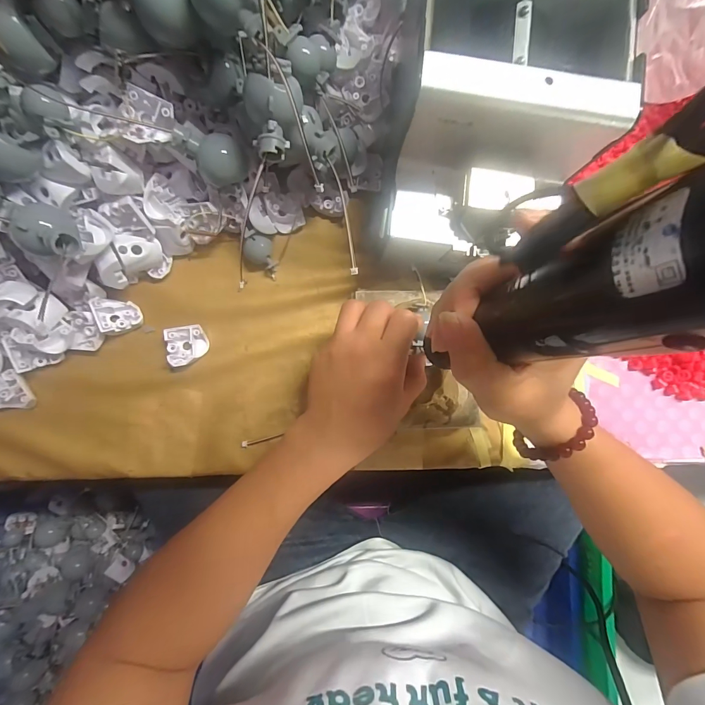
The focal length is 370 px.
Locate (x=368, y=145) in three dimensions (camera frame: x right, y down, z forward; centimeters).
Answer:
(1.4, -17.7, 31.4)

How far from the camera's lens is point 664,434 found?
0.343 meters

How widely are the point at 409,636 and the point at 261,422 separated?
0.208 meters

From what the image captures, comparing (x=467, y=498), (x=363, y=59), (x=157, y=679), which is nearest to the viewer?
(x=157, y=679)

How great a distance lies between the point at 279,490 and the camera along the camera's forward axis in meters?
0.232

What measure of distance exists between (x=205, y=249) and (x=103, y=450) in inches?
7.47

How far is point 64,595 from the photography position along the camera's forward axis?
46.6 centimetres

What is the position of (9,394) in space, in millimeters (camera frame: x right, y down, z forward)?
(-266, 33, 284)

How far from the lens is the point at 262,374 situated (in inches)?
12.44

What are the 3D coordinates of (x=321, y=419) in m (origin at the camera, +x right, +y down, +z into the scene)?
(-0.020, 0.043, 0.235)

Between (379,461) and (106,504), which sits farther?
(106,504)

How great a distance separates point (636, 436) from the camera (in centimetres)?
33.8

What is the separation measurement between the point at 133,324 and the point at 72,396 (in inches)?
3.08

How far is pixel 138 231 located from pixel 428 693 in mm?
369

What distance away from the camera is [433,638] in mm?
296

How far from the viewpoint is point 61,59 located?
0.796ft

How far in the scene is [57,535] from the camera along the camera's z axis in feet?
1.658

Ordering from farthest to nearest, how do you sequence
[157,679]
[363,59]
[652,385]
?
[652,385] > [363,59] > [157,679]

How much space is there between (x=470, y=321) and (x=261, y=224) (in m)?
0.210

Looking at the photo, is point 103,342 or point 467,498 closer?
point 103,342

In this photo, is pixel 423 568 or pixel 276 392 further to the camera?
pixel 423 568

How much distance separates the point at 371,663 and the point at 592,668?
62.2 centimetres

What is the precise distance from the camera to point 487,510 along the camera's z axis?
0.408m
